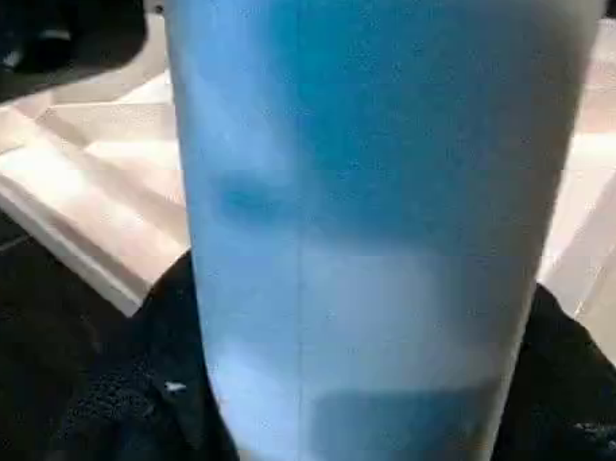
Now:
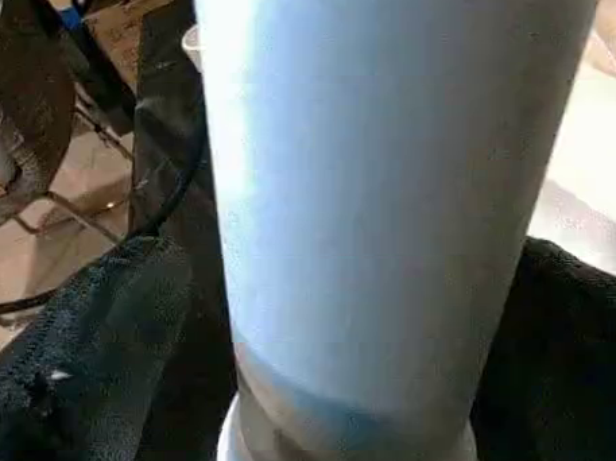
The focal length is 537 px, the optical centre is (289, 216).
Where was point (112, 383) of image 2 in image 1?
on the gripper
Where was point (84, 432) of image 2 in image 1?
on the gripper
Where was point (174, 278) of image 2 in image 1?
on the gripper
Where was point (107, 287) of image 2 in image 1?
on the gripper
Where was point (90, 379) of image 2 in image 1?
on the gripper
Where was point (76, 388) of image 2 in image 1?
on the gripper
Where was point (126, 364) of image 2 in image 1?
on the gripper
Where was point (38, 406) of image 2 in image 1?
on the gripper
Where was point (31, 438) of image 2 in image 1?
on the gripper
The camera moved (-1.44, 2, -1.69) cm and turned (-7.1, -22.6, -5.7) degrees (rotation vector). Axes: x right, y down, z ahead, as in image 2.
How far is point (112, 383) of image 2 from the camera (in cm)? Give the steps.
In image 1: it moves with the camera, so can't triangulate
Depth by eye ≈ 6.7 cm
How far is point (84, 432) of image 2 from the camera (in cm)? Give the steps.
In image 1: it moves with the camera, so can't triangulate
Depth by eye ≈ 6.3 cm
